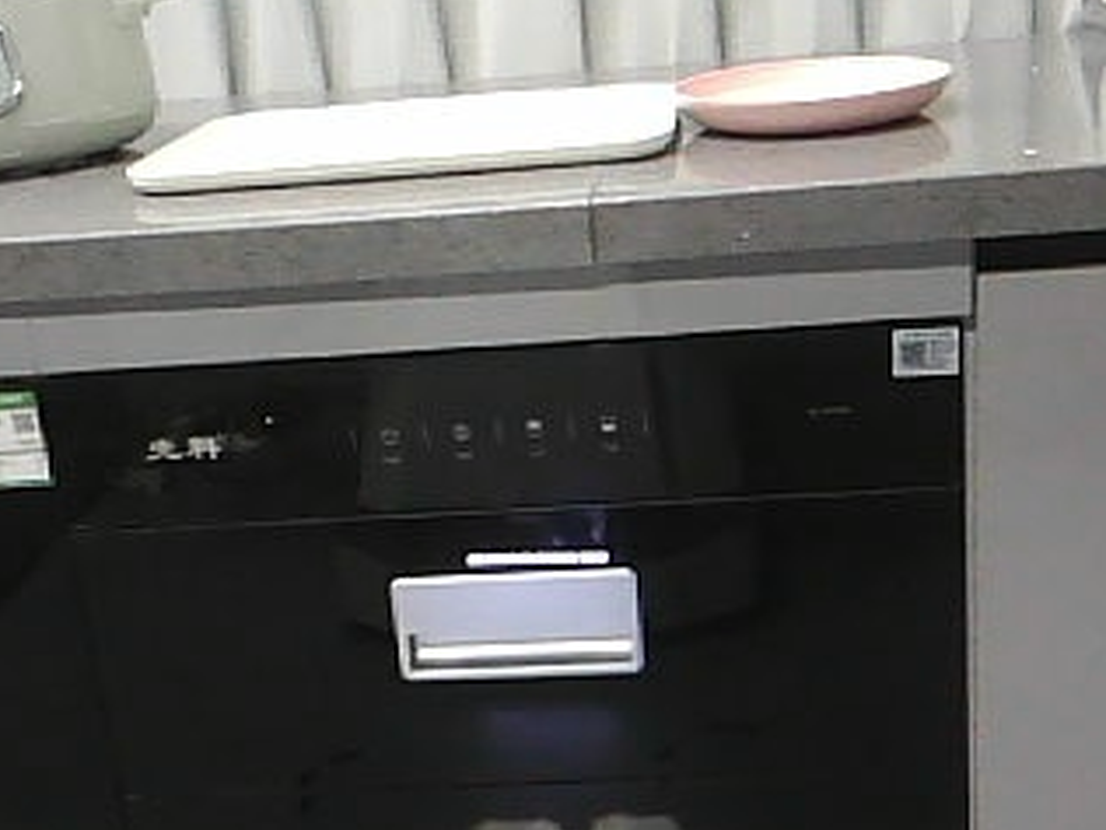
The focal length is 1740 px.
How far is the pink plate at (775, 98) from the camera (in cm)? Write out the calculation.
Actual size ≈ 17.3 cm
Edge pixels: (685, 106), (943, 84)
Size in pixels = √((943 - 685)² + (106 - 84)²) = 259 px
Distance from the camera = focal length · actual size / size in pixels = 1740 · 17.3 / 259 = 116.2 cm
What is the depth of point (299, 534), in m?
1.147
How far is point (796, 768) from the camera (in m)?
1.182
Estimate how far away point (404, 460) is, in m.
1.122
